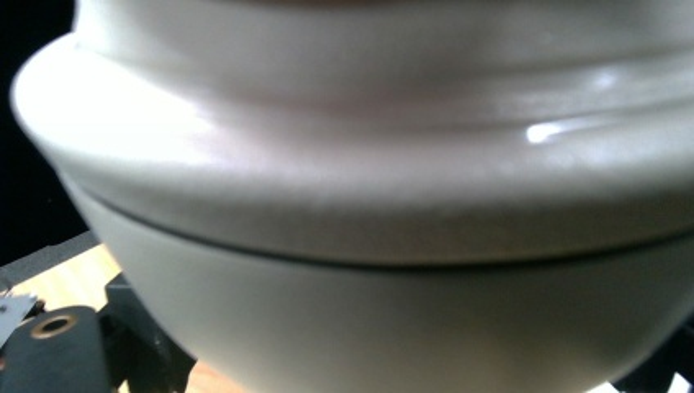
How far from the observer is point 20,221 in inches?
46.42

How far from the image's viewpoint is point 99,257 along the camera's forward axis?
0.515 m

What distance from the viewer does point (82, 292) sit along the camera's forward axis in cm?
46.7

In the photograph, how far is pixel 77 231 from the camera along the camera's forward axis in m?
1.323

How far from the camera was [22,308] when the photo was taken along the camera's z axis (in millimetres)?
343

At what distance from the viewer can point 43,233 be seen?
1.244m
